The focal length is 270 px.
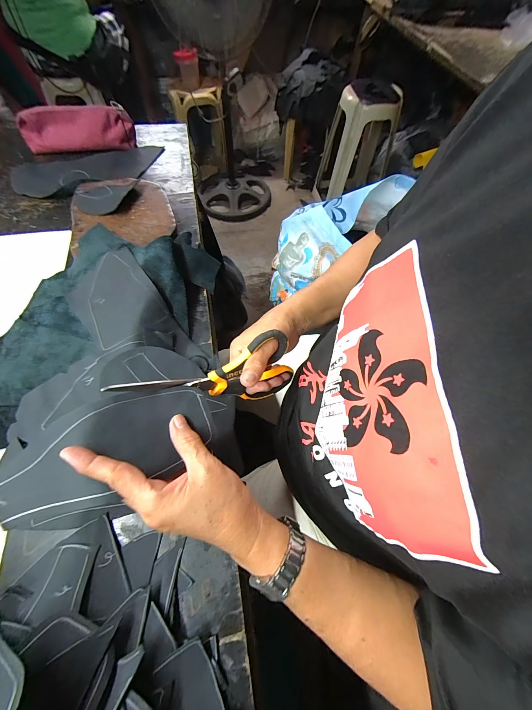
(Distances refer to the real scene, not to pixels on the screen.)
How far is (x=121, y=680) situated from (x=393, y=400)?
11.46 inches

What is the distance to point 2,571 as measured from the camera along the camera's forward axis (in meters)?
0.256

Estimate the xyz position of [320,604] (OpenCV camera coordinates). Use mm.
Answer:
(43, 197, 210)

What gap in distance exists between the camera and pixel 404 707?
7.91 inches

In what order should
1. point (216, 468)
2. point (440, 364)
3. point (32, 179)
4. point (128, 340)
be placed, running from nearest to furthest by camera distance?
1. point (440, 364)
2. point (216, 468)
3. point (128, 340)
4. point (32, 179)

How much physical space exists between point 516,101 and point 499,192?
0.190ft

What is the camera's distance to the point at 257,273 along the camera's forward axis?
1.437 meters

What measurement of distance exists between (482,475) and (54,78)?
2.093 meters

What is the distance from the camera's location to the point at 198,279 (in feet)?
1.414

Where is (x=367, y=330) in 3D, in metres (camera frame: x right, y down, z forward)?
(0.083, -0.020, 0.216)

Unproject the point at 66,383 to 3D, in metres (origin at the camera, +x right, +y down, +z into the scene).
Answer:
(-0.244, 0.035, 0.325)

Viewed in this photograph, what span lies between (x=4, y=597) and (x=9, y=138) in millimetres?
915

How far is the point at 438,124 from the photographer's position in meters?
1.389

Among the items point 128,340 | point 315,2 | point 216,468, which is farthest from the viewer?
point 315,2

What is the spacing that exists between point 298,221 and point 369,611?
1.930 feet

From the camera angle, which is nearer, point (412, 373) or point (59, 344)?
point (412, 373)

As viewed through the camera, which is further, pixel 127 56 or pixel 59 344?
pixel 127 56

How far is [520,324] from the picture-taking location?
0.131 m

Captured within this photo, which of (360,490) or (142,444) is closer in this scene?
(360,490)

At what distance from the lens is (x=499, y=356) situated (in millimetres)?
137

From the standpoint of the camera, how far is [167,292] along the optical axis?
387 mm

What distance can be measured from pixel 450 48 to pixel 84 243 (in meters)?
1.435

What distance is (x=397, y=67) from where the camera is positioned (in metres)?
1.213
